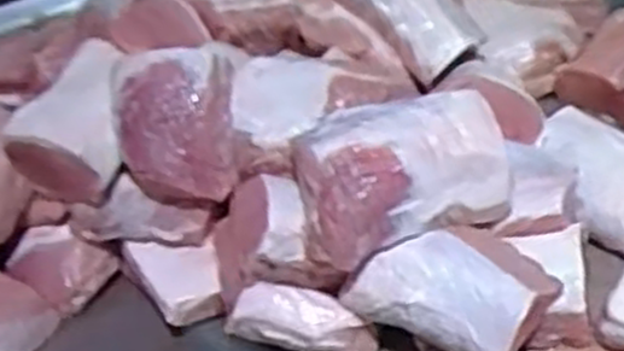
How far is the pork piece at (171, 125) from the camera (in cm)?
93.2
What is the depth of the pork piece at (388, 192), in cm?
87.8
